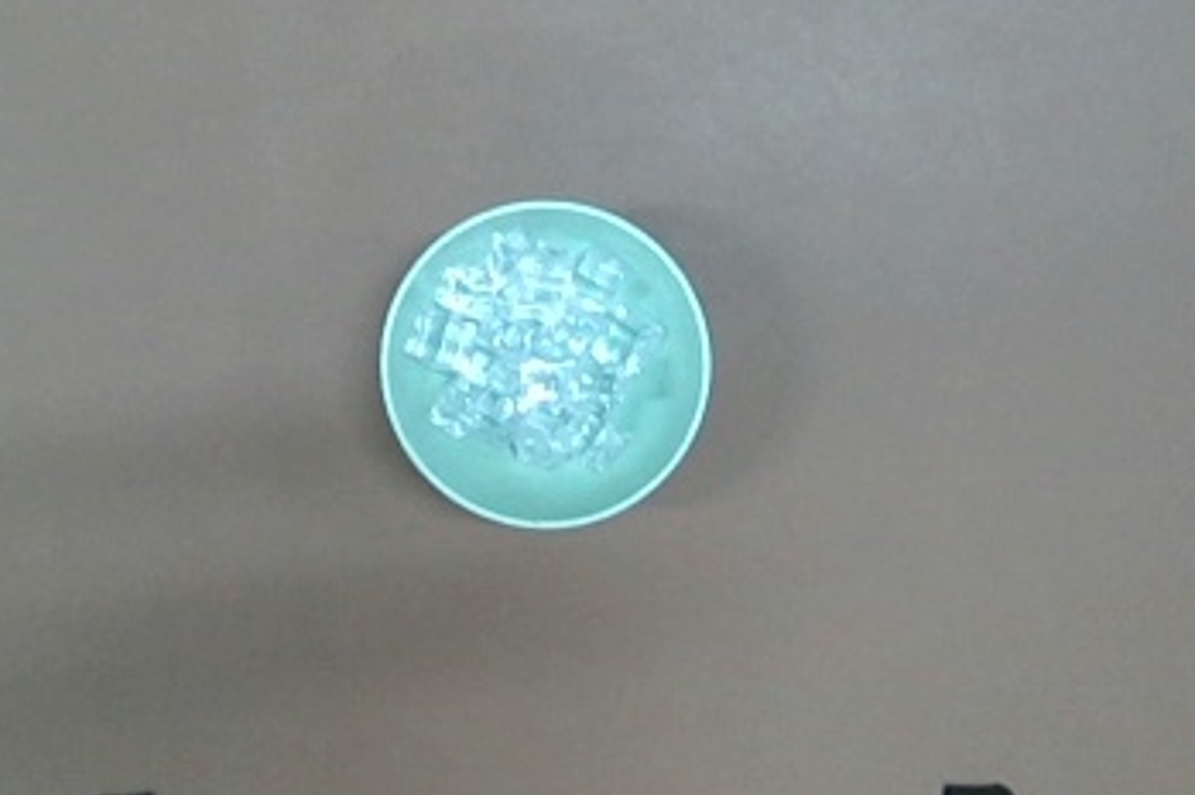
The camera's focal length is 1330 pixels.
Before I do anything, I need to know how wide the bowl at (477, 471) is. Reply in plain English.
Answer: About 14 cm.
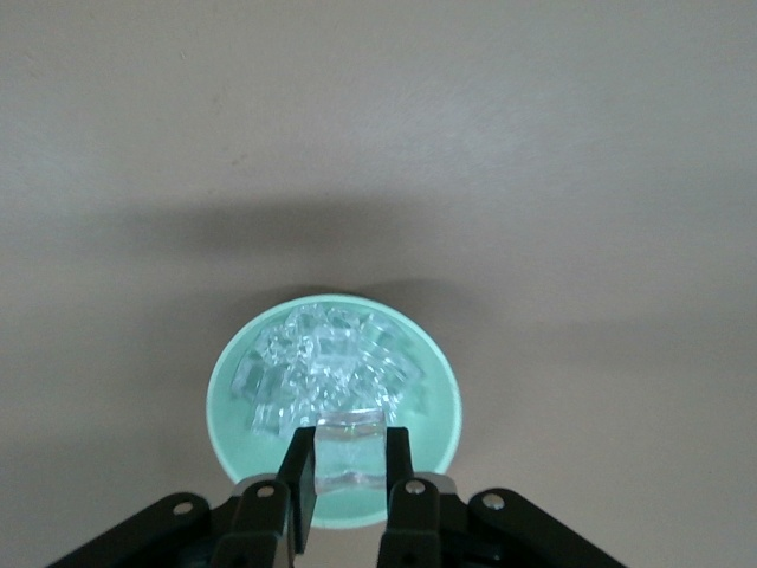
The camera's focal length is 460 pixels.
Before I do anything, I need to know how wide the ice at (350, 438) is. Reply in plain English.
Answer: About 2 cm.
